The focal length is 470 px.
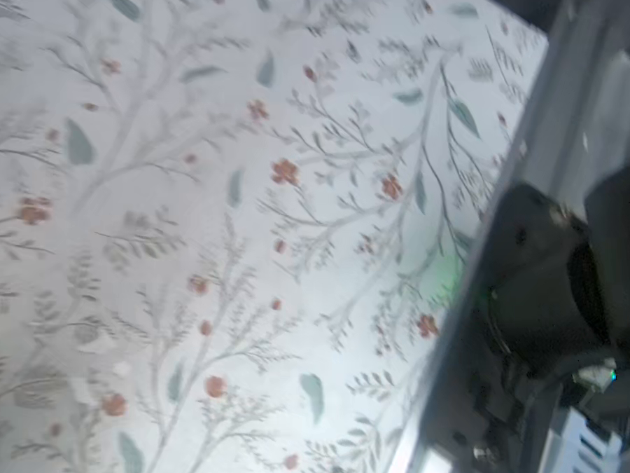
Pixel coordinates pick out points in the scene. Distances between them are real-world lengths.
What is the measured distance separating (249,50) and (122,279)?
0.188 m

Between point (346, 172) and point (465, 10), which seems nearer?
point (346, 172)

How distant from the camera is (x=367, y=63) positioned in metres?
0.395

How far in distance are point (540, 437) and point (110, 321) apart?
0.858 ft

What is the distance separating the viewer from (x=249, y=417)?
0.834 feet

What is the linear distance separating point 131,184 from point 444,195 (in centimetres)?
21.9

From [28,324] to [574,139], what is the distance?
427 mm

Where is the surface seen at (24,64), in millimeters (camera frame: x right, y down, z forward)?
(-182, -105, 275)

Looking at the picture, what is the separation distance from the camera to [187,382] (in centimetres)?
24.6

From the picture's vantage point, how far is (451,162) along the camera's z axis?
39.1 cm

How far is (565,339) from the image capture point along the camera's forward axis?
0.954 ft

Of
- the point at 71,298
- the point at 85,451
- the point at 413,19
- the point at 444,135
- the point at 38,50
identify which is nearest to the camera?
the point at 85,451

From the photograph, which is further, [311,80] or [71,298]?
[311,80]

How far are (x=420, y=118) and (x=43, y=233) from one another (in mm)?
281

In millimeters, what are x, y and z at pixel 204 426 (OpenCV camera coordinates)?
(-59, 96, 241)

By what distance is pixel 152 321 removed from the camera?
9.85 inches

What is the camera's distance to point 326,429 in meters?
0.272

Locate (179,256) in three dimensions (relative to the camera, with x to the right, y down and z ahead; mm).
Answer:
(-80, 11, 272)

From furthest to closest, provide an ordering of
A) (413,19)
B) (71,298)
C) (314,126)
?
(413,19) > (314,126) > (71,298)

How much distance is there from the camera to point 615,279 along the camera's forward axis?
0.243 metres

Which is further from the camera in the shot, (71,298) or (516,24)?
(516,24)

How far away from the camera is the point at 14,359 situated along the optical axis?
0.209 m

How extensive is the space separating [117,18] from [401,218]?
0.232m
